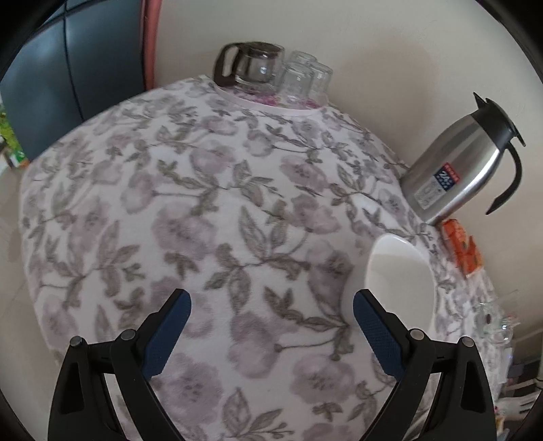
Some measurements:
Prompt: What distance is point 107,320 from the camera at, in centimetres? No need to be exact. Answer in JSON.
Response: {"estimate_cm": 15}

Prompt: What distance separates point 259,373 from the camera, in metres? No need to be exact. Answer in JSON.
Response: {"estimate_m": 0.16}

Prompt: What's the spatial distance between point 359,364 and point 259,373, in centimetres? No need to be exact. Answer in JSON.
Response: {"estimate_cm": 11}

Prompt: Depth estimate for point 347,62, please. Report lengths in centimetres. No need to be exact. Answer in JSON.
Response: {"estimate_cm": 36}

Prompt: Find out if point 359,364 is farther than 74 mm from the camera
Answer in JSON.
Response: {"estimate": true}

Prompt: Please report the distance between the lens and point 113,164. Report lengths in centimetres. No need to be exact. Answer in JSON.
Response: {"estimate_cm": 22}

